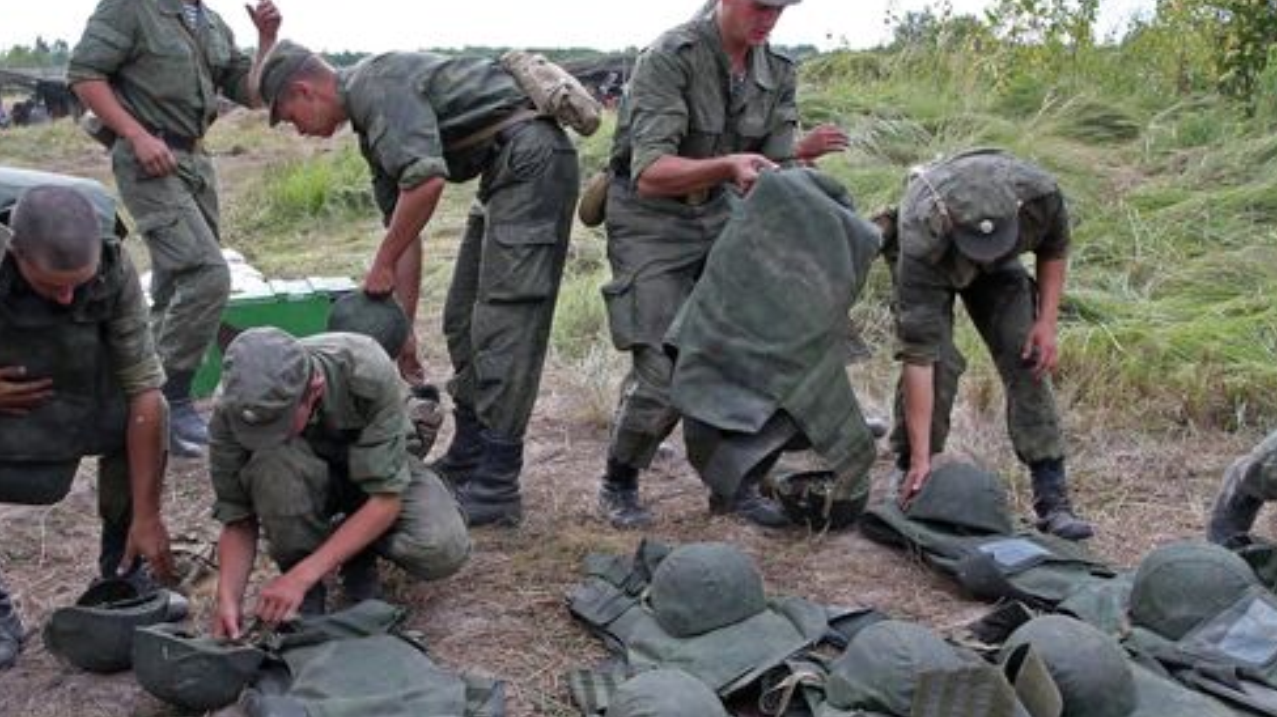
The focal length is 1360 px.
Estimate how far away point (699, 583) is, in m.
3.768
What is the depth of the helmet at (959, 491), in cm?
452.7
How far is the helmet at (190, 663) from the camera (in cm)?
349.4
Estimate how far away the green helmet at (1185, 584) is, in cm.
370.3
